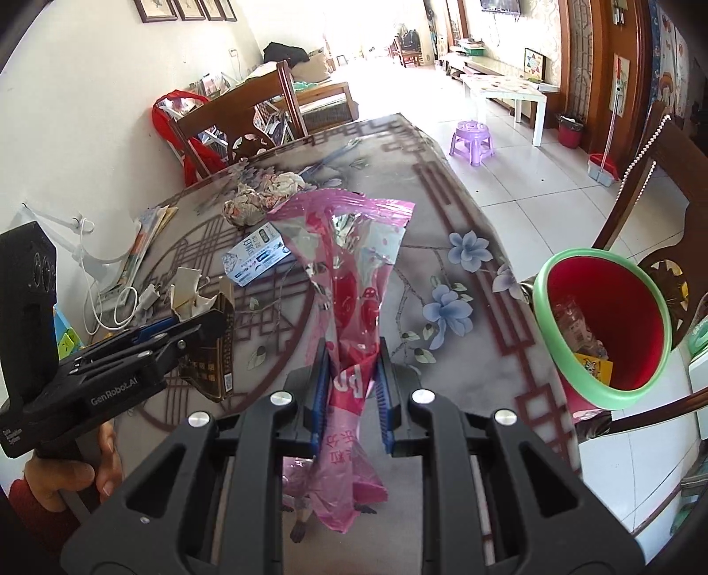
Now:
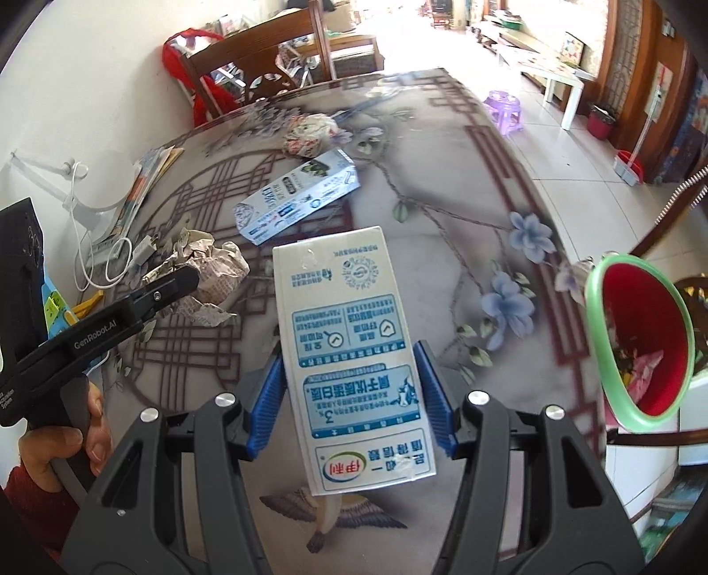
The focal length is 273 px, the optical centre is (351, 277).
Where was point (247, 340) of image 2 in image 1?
[236, 362]
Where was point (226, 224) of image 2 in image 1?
[217, 272]
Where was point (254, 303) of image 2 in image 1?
[241, 332]
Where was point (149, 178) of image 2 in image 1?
[149, 235]
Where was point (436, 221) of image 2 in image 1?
hidden
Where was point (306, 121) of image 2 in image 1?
[278, 179]
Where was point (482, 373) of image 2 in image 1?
[428, 369]
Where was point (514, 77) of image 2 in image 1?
[482, 104]
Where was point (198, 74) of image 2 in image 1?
[185, 137]
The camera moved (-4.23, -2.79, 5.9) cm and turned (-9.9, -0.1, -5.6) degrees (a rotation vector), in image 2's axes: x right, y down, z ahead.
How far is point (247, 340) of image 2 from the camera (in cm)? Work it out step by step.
Match in image 1: (236, 362)
Lens distortion: too large to triangulate
Depth: about 25.6 cm
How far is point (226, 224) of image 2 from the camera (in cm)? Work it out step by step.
Match in image 1: (217, 272)
Lens distortion: too large to triangulate
Depth: about 34.0 cm
